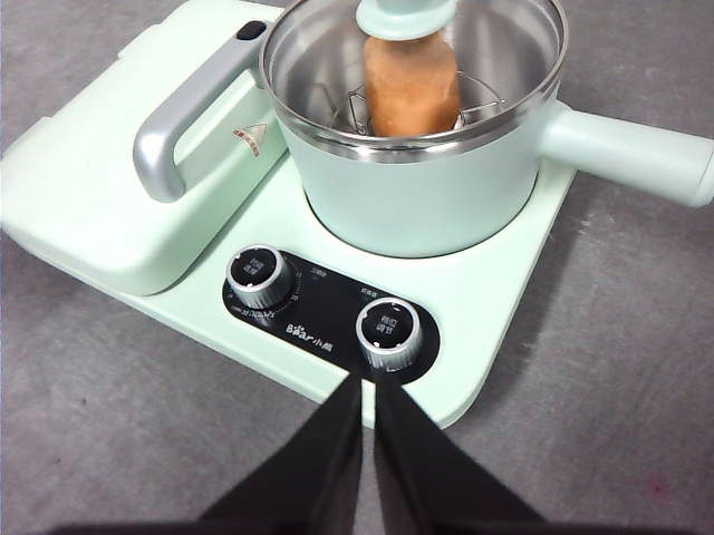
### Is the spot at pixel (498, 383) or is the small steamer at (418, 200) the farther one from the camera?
The spot at pixel (498, 383)

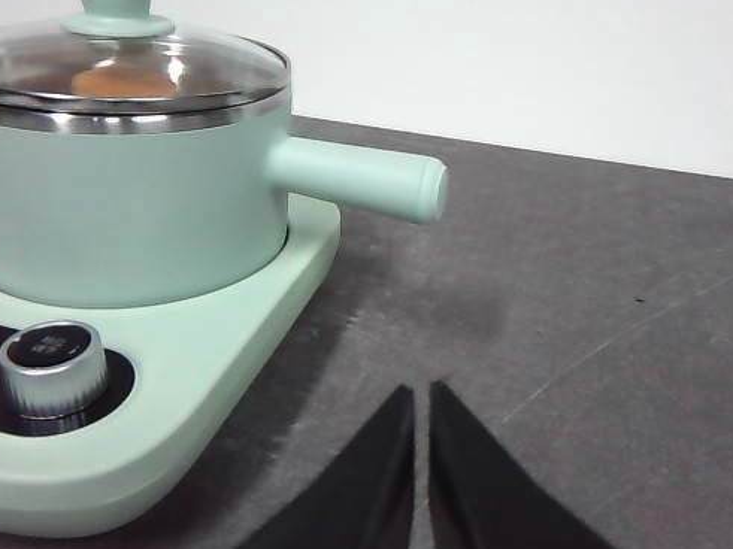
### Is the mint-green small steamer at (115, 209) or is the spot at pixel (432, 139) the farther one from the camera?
The spot at pixel (432, 139)

